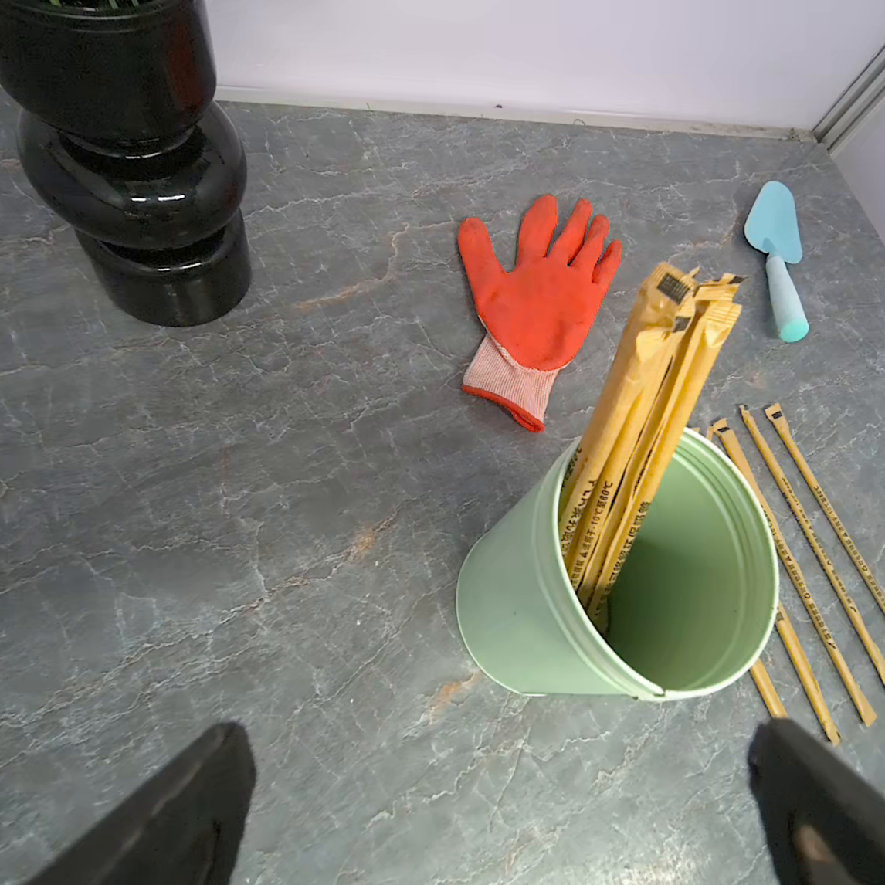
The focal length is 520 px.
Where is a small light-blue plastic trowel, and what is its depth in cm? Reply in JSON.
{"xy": [771, 226], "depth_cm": 56.3}
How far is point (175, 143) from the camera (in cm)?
25.3
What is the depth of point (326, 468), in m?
0.336
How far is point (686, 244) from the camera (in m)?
0.529
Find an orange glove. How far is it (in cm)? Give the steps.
Position in the image: (539, 303)
Opposite edges: (466, 272), (589, 329)
Size in the image = √((589 − 466)² + (329 − 272)²) = 136 px
Physical size ≈ 10.9 cm
Distance from the camera = focal length × physical size / size in the image = 520 × 10.9 / 136 = 41.7 cm
